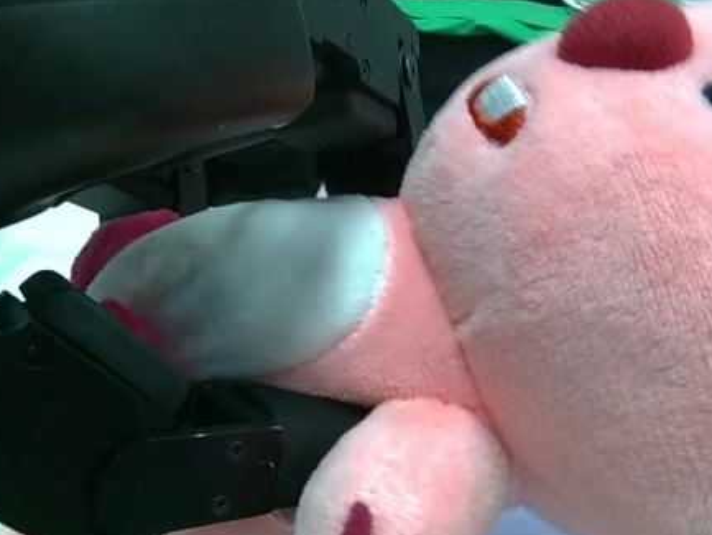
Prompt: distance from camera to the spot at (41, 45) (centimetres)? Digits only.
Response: 5.9

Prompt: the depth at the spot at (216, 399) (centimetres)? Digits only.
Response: 9.2

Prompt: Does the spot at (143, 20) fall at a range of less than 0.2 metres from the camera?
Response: yes

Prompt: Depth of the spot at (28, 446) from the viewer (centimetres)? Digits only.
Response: 7.6

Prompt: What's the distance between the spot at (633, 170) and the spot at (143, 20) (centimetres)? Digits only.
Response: 5.7

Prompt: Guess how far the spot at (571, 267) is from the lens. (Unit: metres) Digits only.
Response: 0.080

